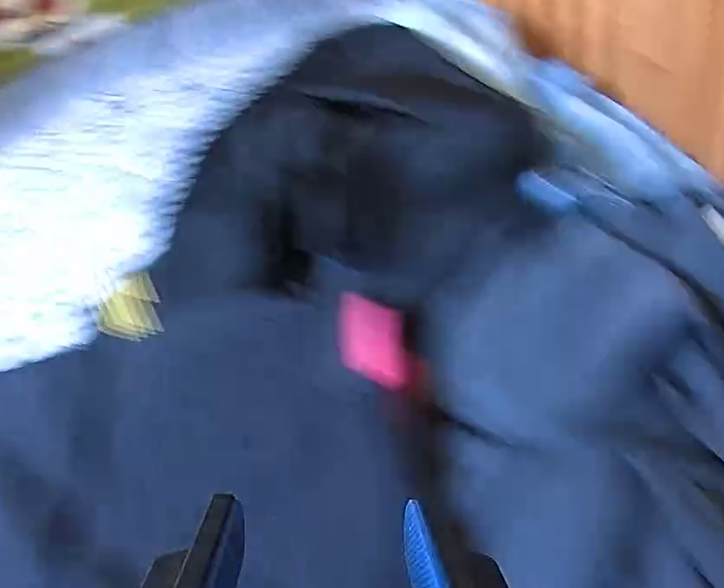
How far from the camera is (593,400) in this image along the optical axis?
214 millimetres

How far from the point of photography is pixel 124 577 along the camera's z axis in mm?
226

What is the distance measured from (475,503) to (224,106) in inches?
23.14

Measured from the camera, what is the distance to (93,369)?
319 mm

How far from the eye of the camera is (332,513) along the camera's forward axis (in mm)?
229

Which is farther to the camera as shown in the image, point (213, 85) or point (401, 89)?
point (213, 85)

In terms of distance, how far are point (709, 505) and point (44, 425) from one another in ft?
1.230

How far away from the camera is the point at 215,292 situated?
1.047ft

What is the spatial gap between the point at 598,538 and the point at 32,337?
1.478ft

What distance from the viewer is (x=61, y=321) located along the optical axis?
41.3 centimetres

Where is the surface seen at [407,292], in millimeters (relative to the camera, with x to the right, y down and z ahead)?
(25, -1, 290)

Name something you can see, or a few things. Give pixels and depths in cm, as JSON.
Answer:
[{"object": "pants", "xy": [112, 463], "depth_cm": 27.1}, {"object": "bed", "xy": [16, 186], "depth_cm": 63.6}]

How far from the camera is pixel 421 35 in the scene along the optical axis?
44.3 cm

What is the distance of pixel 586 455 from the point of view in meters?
0.205

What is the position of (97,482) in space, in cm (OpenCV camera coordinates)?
(-15.1, 10.4, 26.4)

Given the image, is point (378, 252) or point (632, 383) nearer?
point (632, 383)

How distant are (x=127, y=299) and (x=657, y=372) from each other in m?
0.323
